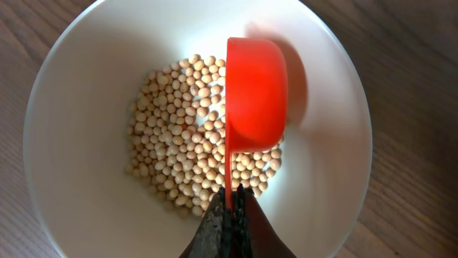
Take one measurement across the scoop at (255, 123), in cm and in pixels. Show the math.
Actual span: about 2.8 cm
Opposite edges: (226, 123), (285, 124)
Span in the image = sqrt((285 - 226)^2 + (124 - 123)^2) = 59 px
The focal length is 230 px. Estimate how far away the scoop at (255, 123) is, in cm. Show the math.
Distance from the camera = focal length * actual span / span in the image = 230 * 2.8 / 59 = 10.9 cm
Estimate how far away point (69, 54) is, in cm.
12.0
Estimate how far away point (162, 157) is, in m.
0.169
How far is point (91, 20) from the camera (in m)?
0.118
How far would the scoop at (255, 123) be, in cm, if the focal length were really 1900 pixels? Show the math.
Distance from the camera = focal length * actual span / span in the image = 1900 * 2.8 / 59 = 90.2 cm
